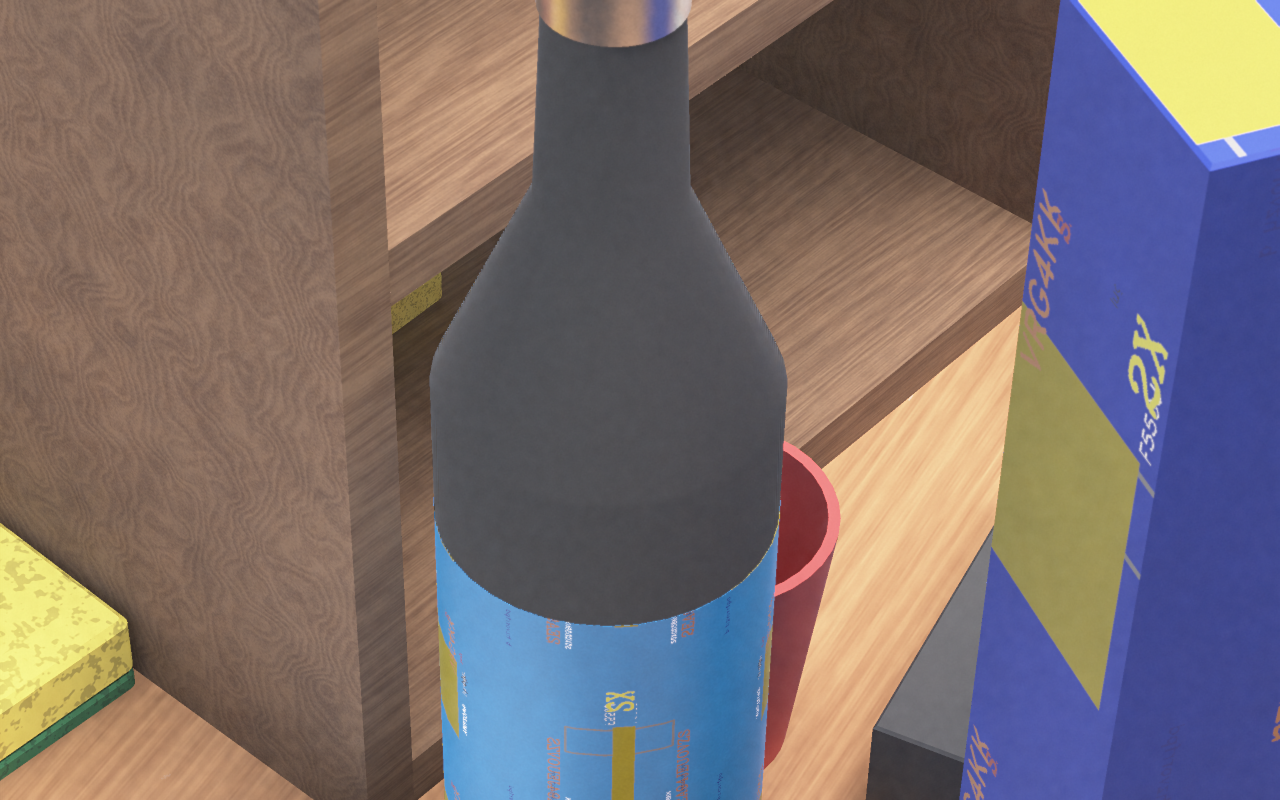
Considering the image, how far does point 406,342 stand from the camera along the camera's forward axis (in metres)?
0.953

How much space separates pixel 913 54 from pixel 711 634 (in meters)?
0.341

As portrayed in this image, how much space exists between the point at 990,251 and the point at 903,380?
59mm

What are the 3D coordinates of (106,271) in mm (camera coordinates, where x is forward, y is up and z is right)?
(775, 31, -127)

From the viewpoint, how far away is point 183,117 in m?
0.715

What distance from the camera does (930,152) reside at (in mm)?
1012

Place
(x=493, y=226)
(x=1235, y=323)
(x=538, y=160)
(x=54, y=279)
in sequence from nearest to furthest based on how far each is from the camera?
(x=1235, y=323)
(x=538, y=160)
(x=493, y=226)
(x=54, y=279)

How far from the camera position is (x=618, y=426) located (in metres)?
0.657

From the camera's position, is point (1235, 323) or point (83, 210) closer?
point (1235, 323)

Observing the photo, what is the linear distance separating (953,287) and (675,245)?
33.7 centimetres

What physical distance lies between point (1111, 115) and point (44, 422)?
1.180 ft

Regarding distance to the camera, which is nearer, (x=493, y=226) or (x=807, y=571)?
(x=493, y=226)

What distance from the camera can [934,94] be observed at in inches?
39.28

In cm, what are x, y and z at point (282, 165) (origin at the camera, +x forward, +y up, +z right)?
(69.8, 5.0, -7.7)

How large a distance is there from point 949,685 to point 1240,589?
0.215 m

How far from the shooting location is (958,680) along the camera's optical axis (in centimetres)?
83.3

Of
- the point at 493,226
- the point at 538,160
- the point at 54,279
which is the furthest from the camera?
the point at 54,279

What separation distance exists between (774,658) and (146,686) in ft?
0.580

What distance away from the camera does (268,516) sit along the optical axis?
78.3 cm

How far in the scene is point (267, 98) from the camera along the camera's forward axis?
2.259 ft

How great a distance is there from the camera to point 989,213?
100.1 cm

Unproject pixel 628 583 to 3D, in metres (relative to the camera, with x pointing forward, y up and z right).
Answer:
(0.678, -0.038, -0.002)
